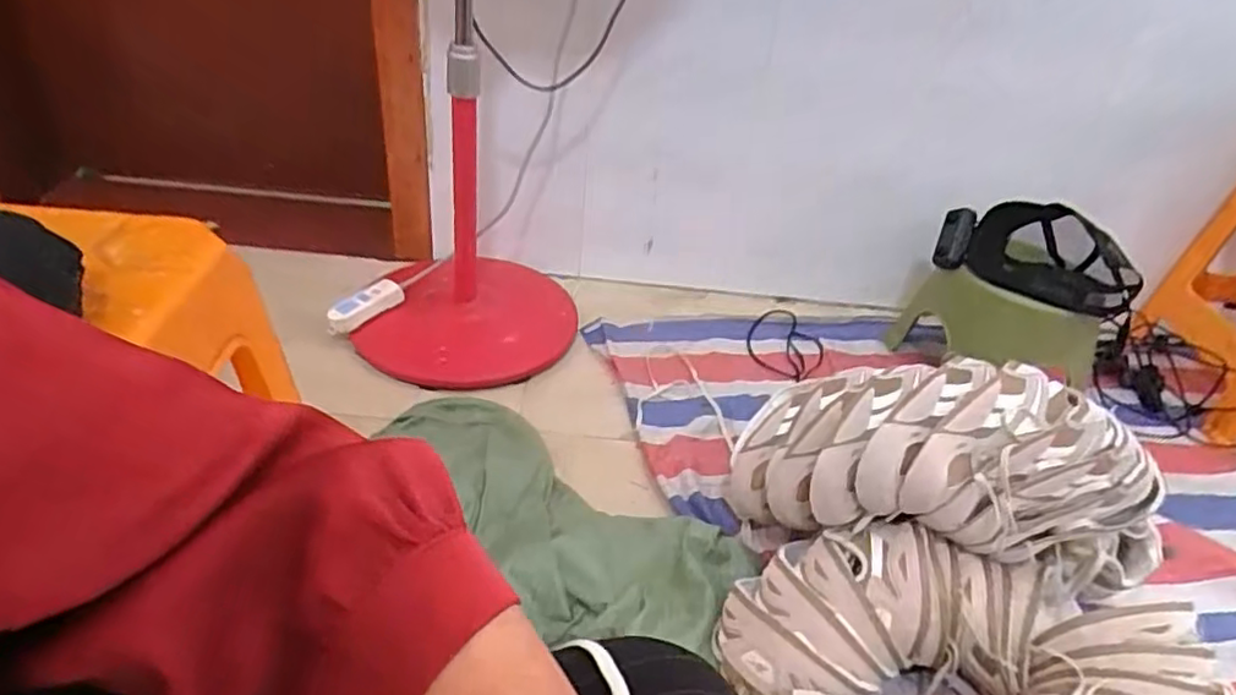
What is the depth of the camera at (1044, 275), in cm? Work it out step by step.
Edges: (945, 218), (1143, 285)
True size ≈ 34.2 cm
Size in the image = √((1143 - 945)² + (285 - 218)²) = 209 px
Focal length ≈ 740 px
Depth = focal length · true size / size in the image = 740 · 34.2 / 209 = 121.1 cm
